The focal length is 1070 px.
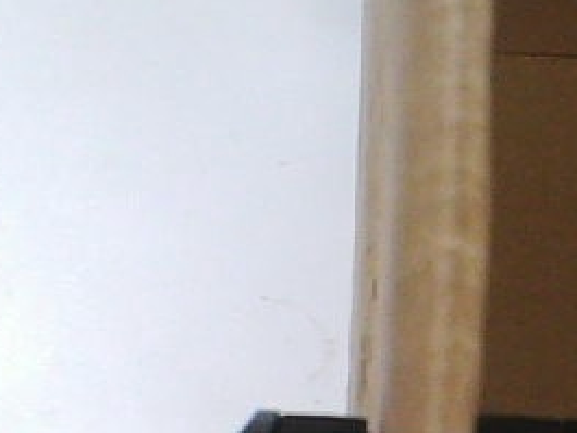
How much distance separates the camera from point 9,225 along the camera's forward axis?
571mm

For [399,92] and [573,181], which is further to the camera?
[573,181]

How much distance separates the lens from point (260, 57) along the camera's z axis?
646 millimetres

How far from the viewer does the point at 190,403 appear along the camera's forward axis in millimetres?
507

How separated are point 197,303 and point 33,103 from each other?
0.541 feet

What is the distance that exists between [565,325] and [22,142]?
364 millimetres

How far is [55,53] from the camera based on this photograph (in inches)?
25.50

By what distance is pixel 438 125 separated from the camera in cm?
8.9

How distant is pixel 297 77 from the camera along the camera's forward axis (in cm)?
63.7

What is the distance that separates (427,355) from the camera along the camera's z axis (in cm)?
8.5

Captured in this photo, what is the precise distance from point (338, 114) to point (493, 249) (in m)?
0.289

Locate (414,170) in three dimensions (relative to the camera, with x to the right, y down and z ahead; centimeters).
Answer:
(1.1, -0.4, 9.0)

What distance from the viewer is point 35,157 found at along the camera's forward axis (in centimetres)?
59.9

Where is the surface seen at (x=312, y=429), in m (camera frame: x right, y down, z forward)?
(0.002, 0.021, 0.105)

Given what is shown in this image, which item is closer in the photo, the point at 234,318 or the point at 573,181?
the point at 573,181

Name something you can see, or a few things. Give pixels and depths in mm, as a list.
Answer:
- white table (31,209): 578 mm

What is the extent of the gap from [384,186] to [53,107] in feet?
1.784
